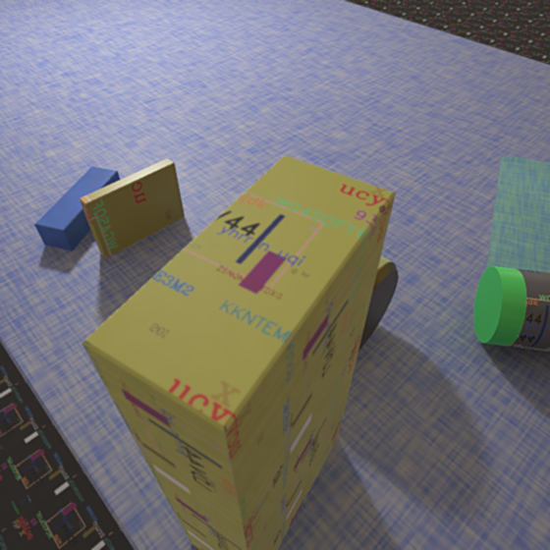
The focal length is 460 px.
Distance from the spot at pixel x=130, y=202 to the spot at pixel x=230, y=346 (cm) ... 30 cm
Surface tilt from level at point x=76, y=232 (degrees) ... 90°
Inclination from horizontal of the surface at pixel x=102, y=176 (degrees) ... 1°
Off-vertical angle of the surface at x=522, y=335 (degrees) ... 8°
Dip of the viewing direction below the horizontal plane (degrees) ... 47°
